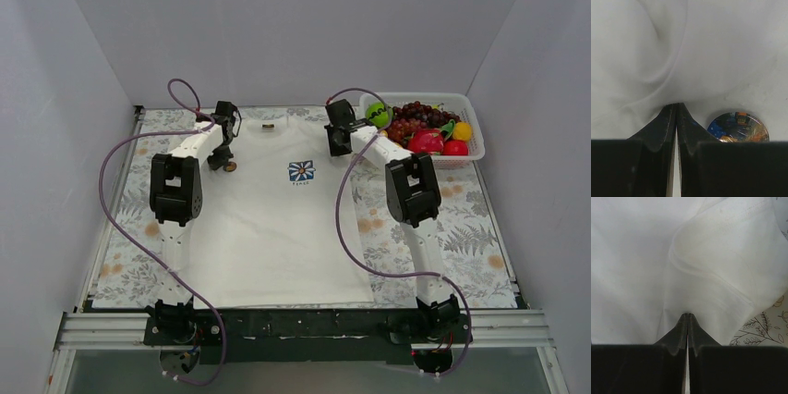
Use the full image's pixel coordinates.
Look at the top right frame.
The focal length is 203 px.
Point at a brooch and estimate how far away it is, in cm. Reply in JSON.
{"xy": [738, 127], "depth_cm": 14.2}
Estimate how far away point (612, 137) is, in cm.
17.3
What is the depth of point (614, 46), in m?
0.14
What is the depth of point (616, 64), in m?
0.15
